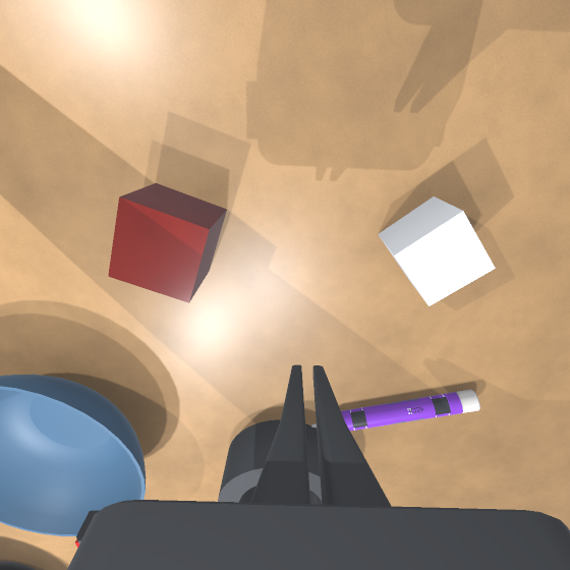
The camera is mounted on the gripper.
- how much to move the arm left or right and up or down so it lines up with the cube at 165,240
Give it in cm. Round it.
- 8cm to the left, 3cm up
- Could you tell me the side and height adjustment to line the gripper up with the bowl at 62,454? Give it in cm. Round it.
- 24cm to the left, 21cm down
- Calculate the end-effector-frame translation, excluding approach, that aligns the gripper with the cube at 437,249. Give it in cm. Round it.
- 8cm to the right, 2cm up
- Say whether the arm needs to shift left or right to align with the marker.
- right
- How far apart sideways are the gripper tips and the spot at 71,478, and in what direction? Give it in cm. Round it.
- 23cm to the left
